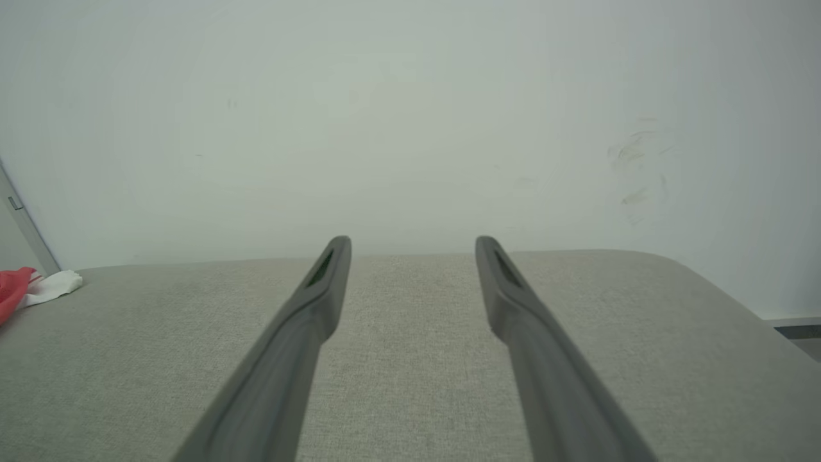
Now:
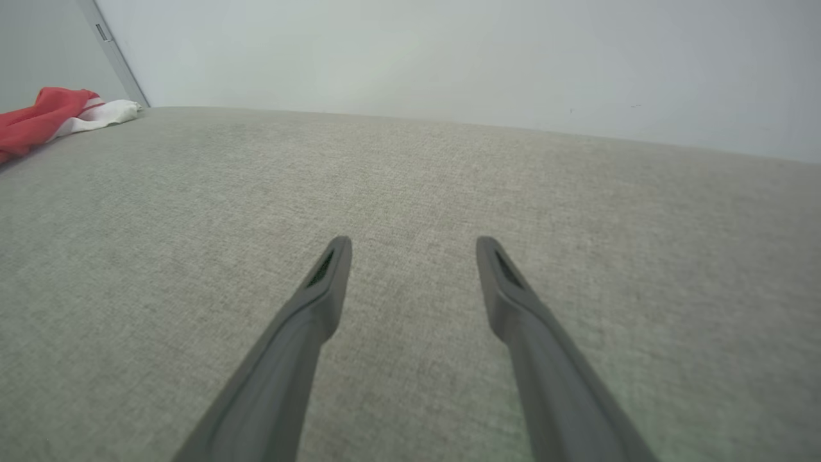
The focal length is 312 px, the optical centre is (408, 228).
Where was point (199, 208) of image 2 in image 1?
[179, 346]
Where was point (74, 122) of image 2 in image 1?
[28, 297]
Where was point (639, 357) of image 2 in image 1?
[378, 361]
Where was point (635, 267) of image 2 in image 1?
[388, 329]
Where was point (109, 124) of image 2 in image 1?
[60, 295]
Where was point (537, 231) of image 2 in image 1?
[354, 322]
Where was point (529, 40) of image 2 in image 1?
[370, 197]
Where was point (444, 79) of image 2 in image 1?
[323, 222]
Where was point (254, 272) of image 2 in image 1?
[224, 369]
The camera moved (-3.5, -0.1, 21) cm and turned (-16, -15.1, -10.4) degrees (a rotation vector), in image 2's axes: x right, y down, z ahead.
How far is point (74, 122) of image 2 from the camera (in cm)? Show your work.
Match in image 1: (28, 297)
Lens distortion: too large to triangulate
Depth ≈ 35.1 cm
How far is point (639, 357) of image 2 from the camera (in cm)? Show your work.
Match in image 1: (378, 361)
Lens distortion: small
With the camera's turn undone = (378, 361) rotated by (16, 15.1, 10.4) degrees = (446, 267)
Disparity in x = 446 - 639 = -193 px
Pixels from centre = 446 - 408 = 38 px
Depth = (focal length × move right - pixels from centre × move ahead) / disparity = (312 × (-3.5) - 38 × 21) / (-193) = (-1092 - 798) / (-193) = -1890 / (-193) = 9.8 cm
